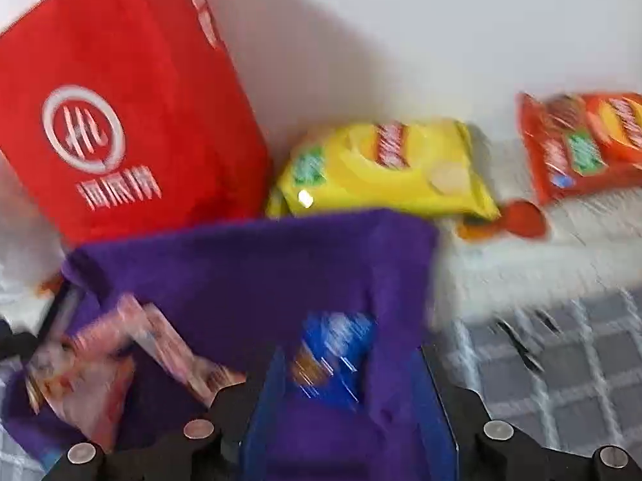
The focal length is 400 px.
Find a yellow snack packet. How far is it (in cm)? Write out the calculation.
Pixel: (415, 168)
Edges: (286, 168), (473, 169)
Size in the image = sqrt((473 - 286)^2 + (169 - 168)^2) = 187 px
True size: about 16.2 cm
Distance = focal length * true size / size in the image = 400 * 16.2 / 187 = 34.7 cm
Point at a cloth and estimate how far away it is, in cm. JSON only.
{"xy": [236, 290], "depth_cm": 31.3}
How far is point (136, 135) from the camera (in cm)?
26.8
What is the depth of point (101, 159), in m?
0.284
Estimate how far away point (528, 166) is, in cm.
36.1
